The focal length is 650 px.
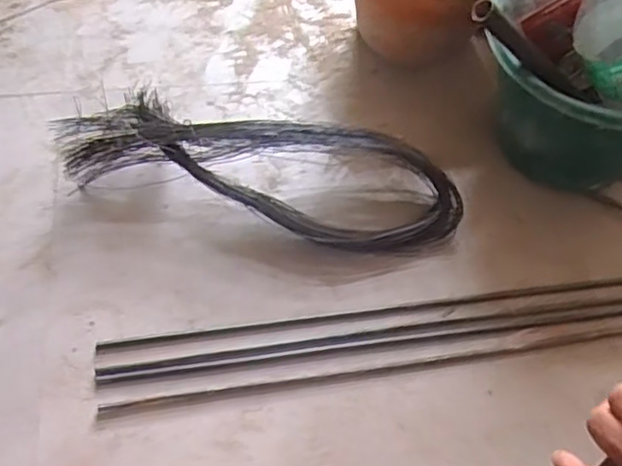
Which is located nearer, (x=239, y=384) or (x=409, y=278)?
(x=239, y=384)

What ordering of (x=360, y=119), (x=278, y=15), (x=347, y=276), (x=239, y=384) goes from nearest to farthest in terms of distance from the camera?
1. (x=239, y=384)
2. (x=347, y=276)
3. (x=360, y=119)
4. (x=278, y=15)

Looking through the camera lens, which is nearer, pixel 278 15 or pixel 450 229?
pixel 450 229

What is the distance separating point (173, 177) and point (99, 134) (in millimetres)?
102

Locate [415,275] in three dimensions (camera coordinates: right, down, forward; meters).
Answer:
(0.116, 0.047, 0.732)

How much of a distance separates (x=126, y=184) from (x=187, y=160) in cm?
9.8

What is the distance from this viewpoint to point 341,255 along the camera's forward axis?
0.737 meters

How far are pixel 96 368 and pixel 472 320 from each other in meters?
0.397

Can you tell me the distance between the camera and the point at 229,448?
0.620 m

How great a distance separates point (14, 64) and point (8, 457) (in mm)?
523

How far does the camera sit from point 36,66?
0.863 metres

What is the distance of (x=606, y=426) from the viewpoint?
1.230ft

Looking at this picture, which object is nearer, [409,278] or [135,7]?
[409,278]

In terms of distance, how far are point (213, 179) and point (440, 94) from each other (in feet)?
1.194

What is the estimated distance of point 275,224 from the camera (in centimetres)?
74.8

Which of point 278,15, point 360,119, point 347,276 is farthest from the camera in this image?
point 278,15

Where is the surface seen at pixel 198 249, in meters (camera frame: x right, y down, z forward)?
(-0.128, 0.019, 0.740)

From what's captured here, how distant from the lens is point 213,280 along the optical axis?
725 mm

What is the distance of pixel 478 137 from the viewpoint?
2.848 ft

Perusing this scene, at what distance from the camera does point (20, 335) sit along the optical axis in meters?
0.666

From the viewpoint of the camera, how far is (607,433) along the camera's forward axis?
0.373 meters

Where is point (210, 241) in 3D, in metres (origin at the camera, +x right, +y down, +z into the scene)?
(-0.115, 0.009, 0.746)

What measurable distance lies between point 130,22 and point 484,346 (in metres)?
0.645
